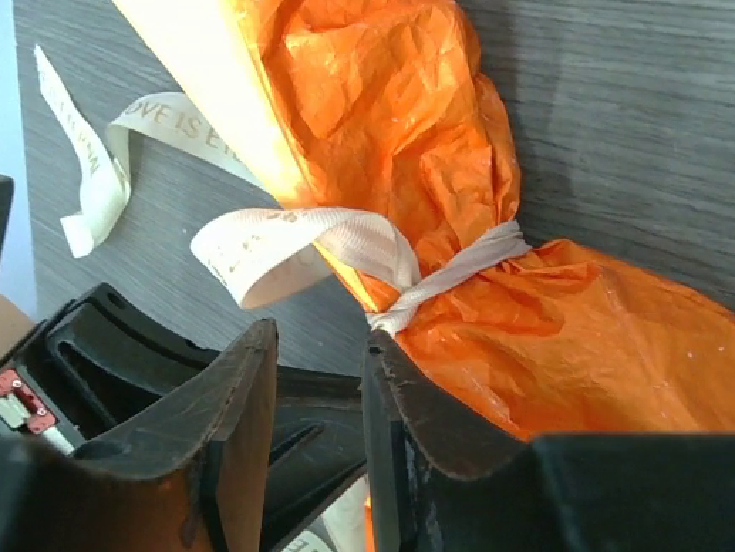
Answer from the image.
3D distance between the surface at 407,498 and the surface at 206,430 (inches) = 1
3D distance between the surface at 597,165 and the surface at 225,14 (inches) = 4
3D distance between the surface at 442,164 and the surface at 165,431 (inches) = 5
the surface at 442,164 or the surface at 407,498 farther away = surface at 442,164
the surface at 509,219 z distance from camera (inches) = 8
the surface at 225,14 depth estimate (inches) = 6
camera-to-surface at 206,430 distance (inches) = 3
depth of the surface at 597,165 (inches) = 7
